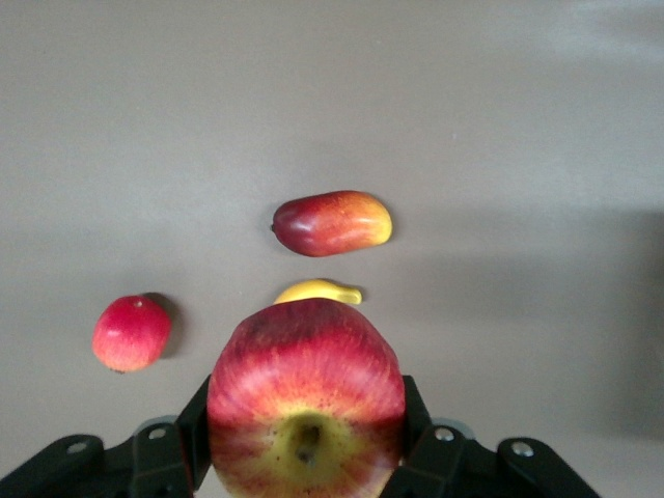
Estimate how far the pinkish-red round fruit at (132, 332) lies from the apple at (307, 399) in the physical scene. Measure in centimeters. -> 35.4
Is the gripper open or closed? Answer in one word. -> Closed
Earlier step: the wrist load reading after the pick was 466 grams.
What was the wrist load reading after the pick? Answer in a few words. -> 466 grams
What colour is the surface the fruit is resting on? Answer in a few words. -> Plain grey
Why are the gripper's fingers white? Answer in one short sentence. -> The gripper's fingers are black, not white.
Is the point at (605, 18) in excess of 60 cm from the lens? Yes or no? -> no
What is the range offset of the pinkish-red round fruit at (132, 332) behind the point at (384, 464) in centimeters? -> 28.4
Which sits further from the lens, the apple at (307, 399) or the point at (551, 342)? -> point at (551, 342)
